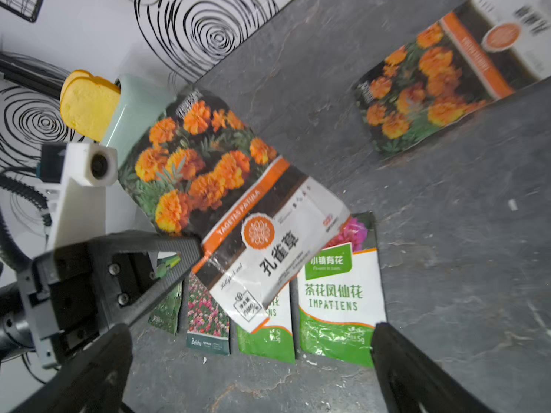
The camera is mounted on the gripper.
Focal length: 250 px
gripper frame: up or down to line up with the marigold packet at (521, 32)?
up
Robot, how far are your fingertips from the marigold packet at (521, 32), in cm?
32.5 cm
